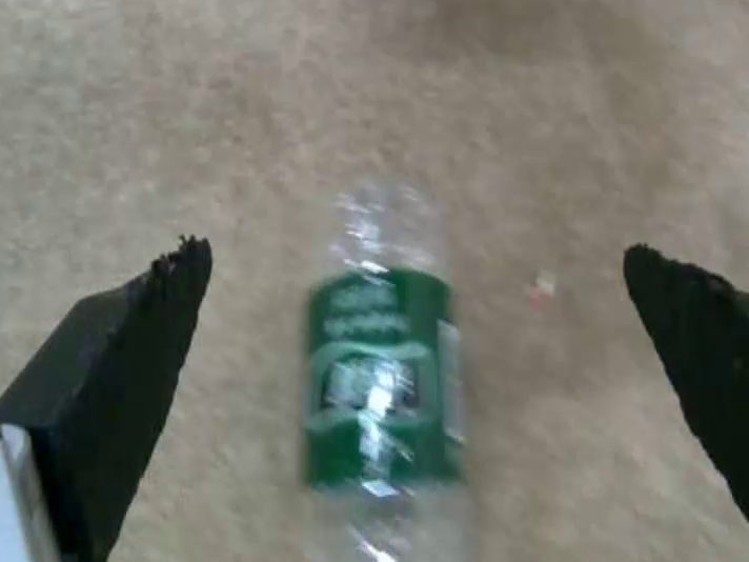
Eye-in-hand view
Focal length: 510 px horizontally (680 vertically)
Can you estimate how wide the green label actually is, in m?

0.057 meters

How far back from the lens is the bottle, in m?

0.181 meters

